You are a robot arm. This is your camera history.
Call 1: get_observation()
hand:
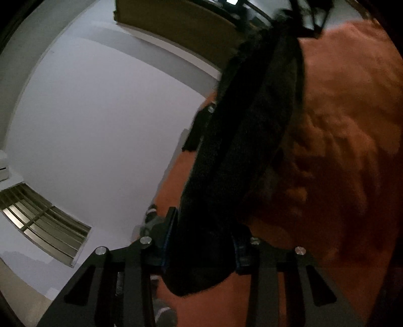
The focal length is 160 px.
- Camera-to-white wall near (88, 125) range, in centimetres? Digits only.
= 97.2
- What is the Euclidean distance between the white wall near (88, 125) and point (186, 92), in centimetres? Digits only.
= 87.8
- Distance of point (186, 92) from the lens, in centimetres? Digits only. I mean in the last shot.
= 124.5
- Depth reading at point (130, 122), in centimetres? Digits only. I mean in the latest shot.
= 110.9
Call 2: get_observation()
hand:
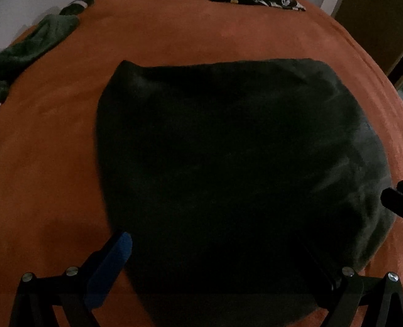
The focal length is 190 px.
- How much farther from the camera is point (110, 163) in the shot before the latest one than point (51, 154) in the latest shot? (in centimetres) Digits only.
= 86.2
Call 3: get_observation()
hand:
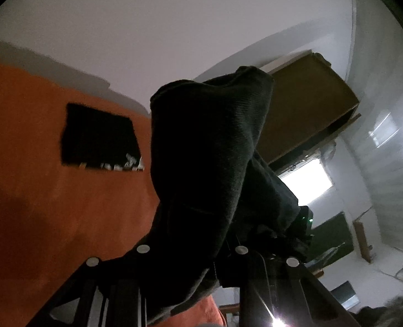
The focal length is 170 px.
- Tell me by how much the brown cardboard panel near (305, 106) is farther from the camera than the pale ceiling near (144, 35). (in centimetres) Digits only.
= 28.3
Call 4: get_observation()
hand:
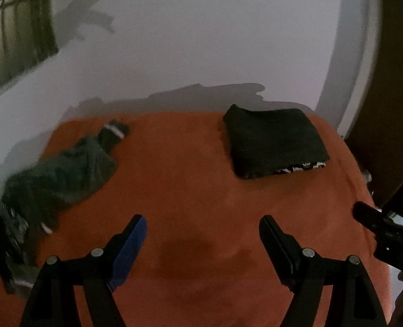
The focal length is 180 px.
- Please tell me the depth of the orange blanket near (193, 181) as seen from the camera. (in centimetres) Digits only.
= 52.2
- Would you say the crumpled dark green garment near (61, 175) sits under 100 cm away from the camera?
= Yes
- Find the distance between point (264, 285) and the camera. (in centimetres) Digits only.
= 31.3
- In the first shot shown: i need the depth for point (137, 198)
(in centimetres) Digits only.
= 120.4
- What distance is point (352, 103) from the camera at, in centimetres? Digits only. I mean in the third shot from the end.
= 24.3
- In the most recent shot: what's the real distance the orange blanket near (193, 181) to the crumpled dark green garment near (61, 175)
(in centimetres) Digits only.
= 47.6
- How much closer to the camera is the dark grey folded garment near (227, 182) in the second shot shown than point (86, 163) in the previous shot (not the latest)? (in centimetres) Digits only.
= 26.8
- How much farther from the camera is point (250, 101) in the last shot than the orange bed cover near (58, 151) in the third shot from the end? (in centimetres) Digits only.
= 70.0
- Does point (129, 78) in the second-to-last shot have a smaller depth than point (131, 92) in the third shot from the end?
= No
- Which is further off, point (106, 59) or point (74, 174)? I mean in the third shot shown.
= point (106, 59)
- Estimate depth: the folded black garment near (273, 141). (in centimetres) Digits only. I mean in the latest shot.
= 57.0
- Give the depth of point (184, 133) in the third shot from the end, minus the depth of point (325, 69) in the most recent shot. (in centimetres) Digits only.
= -48.5
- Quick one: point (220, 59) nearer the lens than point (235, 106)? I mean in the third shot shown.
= No
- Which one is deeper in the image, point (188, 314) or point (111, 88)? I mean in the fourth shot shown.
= point (111, 88)
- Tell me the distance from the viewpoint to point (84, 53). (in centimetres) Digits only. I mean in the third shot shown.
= 58.2
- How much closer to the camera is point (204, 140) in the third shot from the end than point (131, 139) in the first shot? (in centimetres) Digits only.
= 91.0
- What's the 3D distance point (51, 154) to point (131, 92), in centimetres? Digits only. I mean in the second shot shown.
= 15.7
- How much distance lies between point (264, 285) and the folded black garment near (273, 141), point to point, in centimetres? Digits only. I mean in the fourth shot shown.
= 45.1
